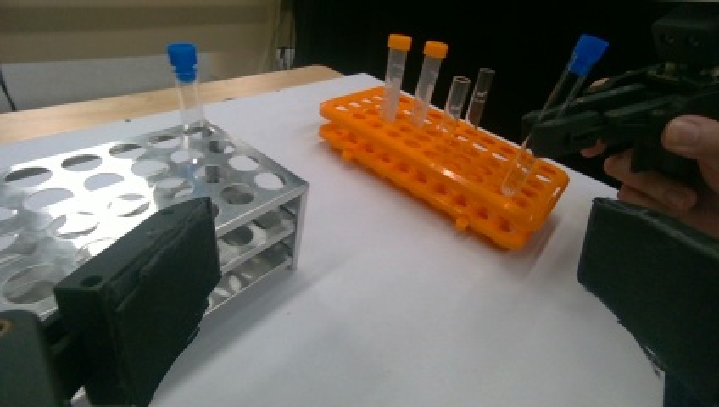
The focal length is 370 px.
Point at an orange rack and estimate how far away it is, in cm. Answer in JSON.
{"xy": [448, 165], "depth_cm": 33.9}
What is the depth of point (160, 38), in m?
1.427
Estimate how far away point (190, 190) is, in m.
0.197
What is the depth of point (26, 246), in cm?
14.9
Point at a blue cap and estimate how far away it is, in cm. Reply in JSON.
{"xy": [590, 46], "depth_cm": 21.8}
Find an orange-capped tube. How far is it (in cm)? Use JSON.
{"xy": [401, 41], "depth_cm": 34.1}
